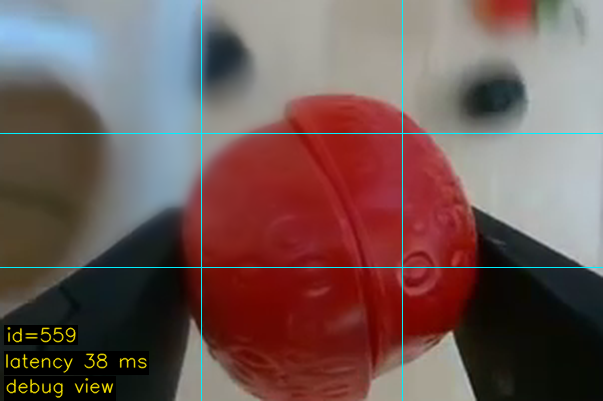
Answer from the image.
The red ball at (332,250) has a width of 4 cm.
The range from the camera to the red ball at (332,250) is 8 cm.
